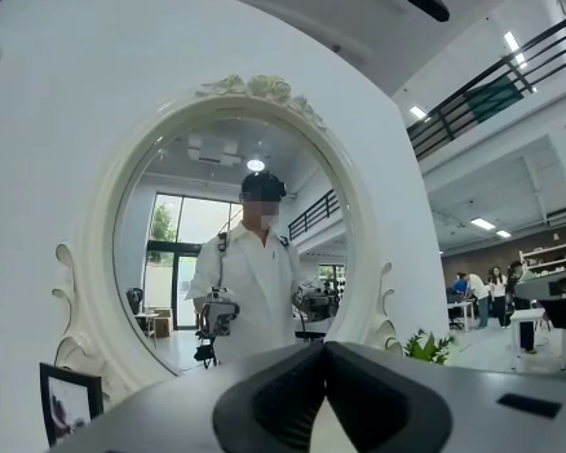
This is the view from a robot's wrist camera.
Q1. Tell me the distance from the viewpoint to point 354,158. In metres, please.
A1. Estimated at 0.49 metres.

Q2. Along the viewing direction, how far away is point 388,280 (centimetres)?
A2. I'd say 39 centimetres.

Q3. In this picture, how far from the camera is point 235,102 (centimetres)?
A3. Somewhere near 40 centimetres.

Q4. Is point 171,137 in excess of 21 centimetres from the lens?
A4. yep

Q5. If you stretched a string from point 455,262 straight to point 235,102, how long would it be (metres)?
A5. Roughly 6.20 metres in a straight line.

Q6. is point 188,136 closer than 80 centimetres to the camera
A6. yep

